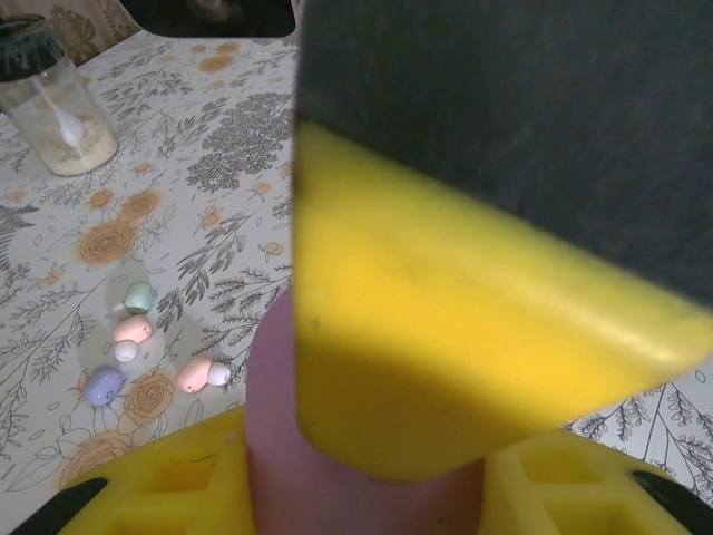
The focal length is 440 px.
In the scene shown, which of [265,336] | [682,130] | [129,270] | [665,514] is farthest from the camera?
[129,270]

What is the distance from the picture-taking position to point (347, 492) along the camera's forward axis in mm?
68

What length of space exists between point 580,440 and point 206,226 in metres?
0.300

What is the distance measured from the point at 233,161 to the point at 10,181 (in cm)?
20.2

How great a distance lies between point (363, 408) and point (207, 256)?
0.280 metres

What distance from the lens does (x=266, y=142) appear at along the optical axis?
1.277 ft

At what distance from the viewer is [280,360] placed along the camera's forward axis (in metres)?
0.072

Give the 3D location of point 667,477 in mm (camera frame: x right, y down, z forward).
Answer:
(44, 30, 61)

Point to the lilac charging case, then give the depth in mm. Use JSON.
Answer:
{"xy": [274, 446], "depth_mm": 70}

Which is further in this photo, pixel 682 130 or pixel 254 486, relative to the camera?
pixel 254 486

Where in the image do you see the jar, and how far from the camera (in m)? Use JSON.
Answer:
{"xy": [50, 112], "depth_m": 0.341}

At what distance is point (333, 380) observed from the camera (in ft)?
0.144

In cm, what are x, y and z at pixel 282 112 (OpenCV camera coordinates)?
(-7.6, -15.2, 42.0)

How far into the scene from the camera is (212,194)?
0.347m

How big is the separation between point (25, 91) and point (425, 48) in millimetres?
405

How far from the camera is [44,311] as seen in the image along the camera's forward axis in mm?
283

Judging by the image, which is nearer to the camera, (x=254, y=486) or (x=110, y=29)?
(x=254, y=486)

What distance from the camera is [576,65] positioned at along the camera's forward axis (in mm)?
32

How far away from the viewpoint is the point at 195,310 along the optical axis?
274mm
